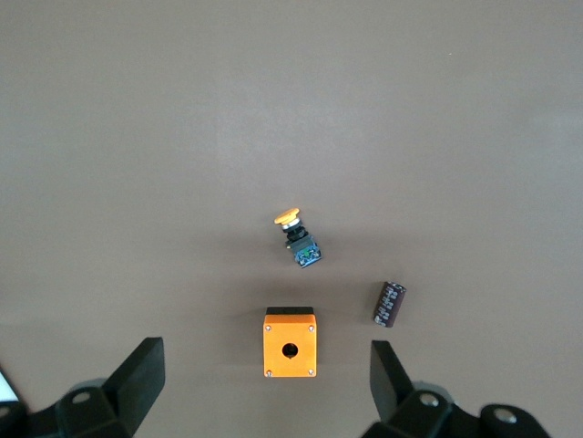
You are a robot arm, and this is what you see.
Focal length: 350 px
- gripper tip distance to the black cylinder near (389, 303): 382 mm
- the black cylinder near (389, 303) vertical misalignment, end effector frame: down 100 mm
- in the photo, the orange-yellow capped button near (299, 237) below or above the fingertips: above
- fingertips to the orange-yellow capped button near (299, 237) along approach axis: 336 mm
